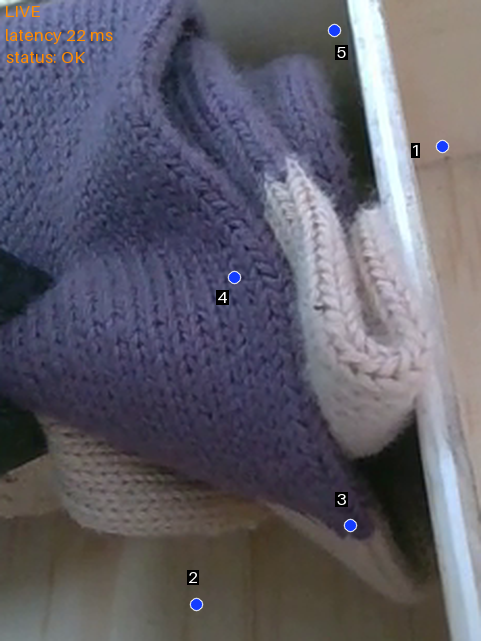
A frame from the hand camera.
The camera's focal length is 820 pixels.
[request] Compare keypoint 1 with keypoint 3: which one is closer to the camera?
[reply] Looks like keypoint 3.
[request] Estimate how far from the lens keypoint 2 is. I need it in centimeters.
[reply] 10.6 cm from the camera.
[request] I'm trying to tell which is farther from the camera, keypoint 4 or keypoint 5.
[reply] Keypoint 5.
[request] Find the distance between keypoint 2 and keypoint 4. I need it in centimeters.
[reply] Close to 5.0 cm.
